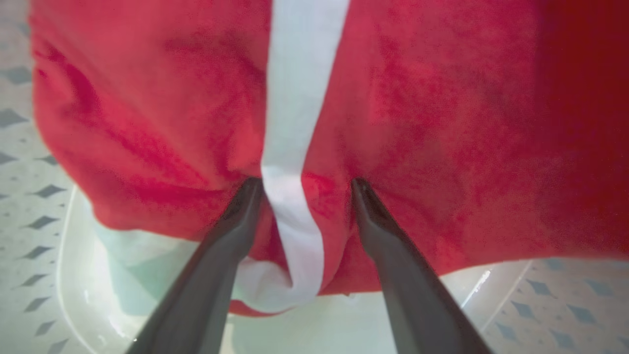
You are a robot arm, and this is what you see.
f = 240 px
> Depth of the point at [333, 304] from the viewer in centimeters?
12.6 centimeters
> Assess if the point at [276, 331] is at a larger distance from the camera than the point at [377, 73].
yes
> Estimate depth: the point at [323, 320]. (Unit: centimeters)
12.7 centimeters
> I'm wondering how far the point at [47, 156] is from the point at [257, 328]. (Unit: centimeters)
12.0 centimeters
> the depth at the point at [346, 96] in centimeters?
8.1 centimeters
